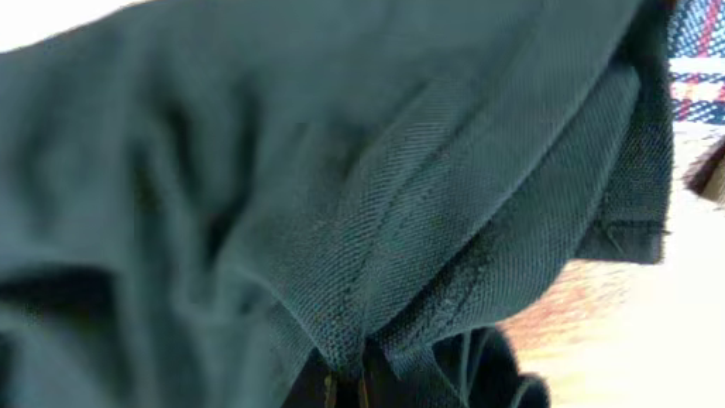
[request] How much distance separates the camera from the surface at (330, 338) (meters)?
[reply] Around 0.092 m.
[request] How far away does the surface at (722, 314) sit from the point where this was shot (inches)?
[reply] Around 5.9 in.
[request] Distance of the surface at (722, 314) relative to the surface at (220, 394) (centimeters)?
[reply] Around 18.5 cm.
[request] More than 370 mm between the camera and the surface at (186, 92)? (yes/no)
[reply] No.
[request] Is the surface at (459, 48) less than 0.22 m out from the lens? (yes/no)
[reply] Yes.
